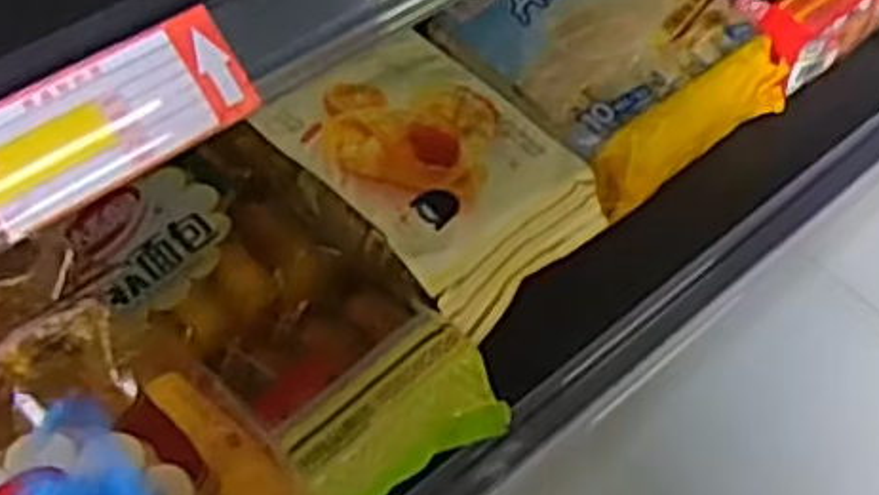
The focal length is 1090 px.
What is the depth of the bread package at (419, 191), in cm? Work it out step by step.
Edges: (265, 104), (492, 330)
Real span: about 20.3 cm
Apparent span = sqrt((492 - 265)^2 + (330 - 104)^2) = 320 px
Depth = focal length * real span / apparent span = 1090 * 20.3 / 320 = 69.1 cm
